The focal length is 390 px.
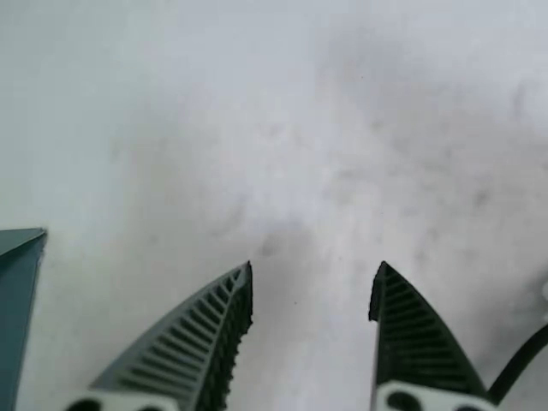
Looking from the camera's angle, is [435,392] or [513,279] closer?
[435,392]

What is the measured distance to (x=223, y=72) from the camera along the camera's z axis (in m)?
0.19

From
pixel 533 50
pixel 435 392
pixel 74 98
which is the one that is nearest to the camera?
pixel 435 392

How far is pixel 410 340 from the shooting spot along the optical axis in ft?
0.30

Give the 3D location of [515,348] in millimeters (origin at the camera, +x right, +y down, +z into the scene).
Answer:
(90, 53, 139)

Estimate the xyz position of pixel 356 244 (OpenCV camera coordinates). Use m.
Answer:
(0.037, 0.018, 0.157)

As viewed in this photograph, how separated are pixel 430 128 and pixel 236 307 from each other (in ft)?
0.37

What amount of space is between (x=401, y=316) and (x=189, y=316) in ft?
0.18

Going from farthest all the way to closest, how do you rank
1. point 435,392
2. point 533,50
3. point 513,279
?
point 533,50 → point 513,279 → point 435,392

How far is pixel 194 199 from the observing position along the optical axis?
0.17 metres

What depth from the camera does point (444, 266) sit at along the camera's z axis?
0.15 metres

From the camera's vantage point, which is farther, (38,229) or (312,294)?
(38,229)

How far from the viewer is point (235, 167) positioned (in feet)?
0.57

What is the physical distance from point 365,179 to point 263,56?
77mm

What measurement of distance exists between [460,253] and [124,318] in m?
0.14

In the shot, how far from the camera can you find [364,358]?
0.14 meters

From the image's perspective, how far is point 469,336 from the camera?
0.466 ft

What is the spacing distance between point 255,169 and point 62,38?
13.0 cm

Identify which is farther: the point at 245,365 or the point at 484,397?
the point at 245,365

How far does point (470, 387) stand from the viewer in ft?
0.26

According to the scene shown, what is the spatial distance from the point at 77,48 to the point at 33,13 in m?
0.04

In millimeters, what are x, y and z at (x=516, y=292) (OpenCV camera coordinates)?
(93, 34, 144)

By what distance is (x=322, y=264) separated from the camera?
0.16m
